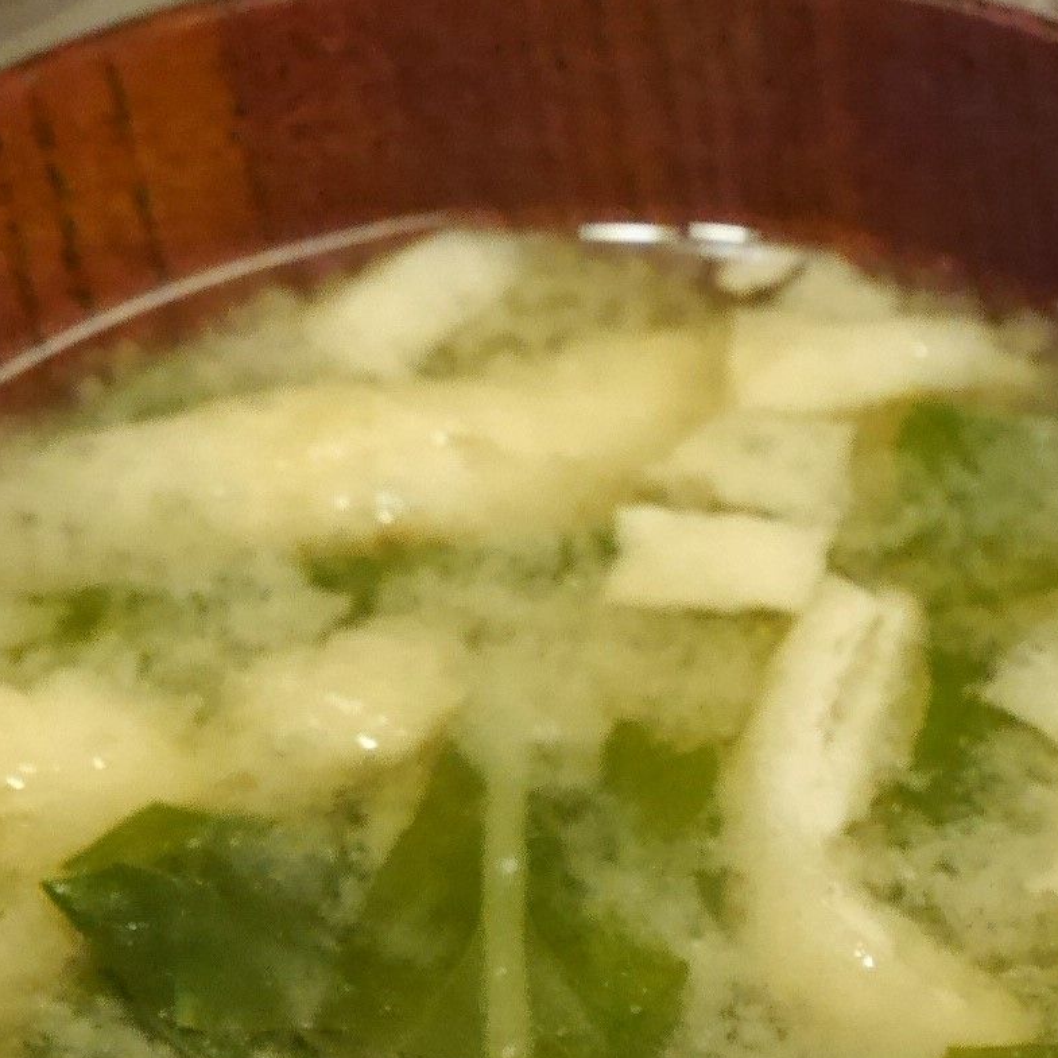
<question>Give the depth of the sliced tofu piece at (329, 468) relative to the camera. Give it in inches. Round it.</question>
<answer>10</answer>
<question>The green leafy vegetable at (384, 956) is how far from the camera, in inches? Round it.</question>
<answer>9</answer>
